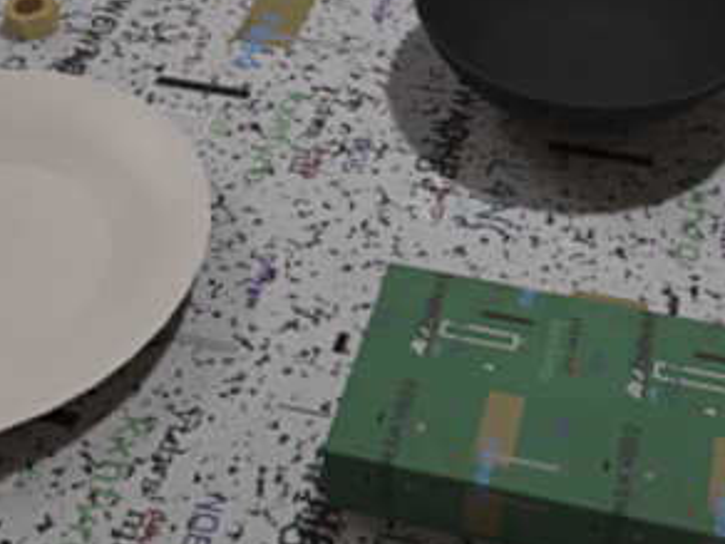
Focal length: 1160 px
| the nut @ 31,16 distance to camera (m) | 0.633 |
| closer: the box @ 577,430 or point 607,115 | box @ 577,430 |
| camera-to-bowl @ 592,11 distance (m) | 0.633 |
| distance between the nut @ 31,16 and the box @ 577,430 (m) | 0.389 |
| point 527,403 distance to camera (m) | 0.423 |
